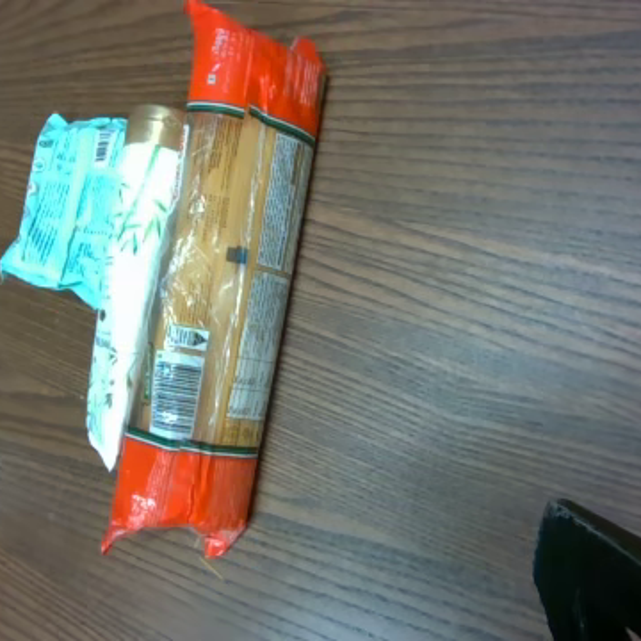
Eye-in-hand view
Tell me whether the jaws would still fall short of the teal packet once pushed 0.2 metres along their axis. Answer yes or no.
yes
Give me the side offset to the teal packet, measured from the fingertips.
left: 0.130 metres
